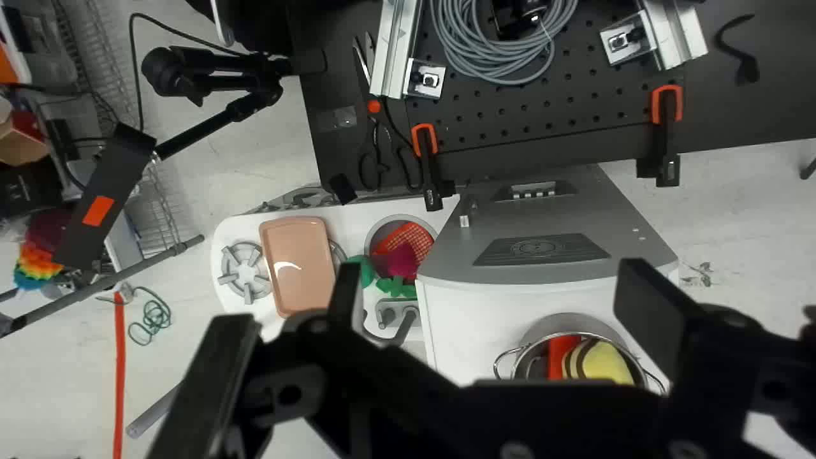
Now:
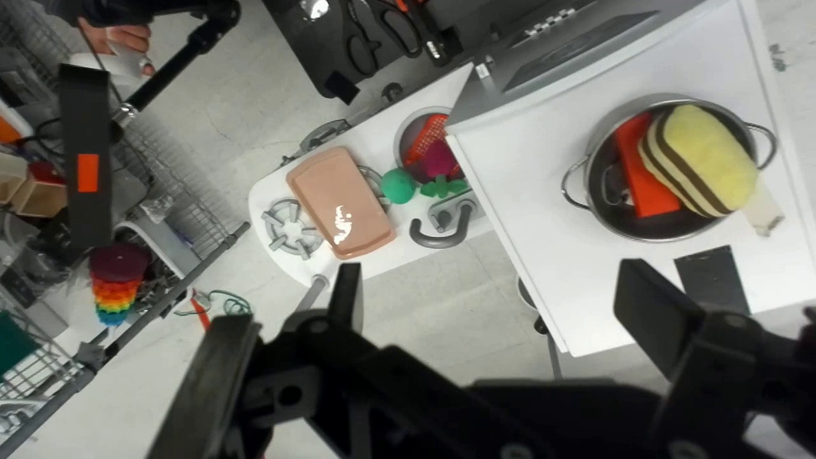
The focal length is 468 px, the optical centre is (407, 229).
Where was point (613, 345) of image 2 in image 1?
out of view
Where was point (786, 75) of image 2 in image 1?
[710, 290]
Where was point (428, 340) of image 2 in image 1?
hidden
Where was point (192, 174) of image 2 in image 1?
[169, 173]
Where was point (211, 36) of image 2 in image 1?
[248, 110]
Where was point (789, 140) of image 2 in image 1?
hidden
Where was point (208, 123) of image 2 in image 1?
hidden
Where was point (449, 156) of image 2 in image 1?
[412, 261]
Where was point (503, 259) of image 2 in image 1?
hidden
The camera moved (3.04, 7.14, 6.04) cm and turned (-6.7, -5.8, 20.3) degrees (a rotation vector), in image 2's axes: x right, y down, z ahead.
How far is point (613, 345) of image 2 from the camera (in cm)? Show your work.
In image 1: out of view, so can't triangulate
Depth ≈ 53.5 cm
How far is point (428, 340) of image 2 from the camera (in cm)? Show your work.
In image 1: hidden, so can't triangulate
Depth ≈ 175.0 cm
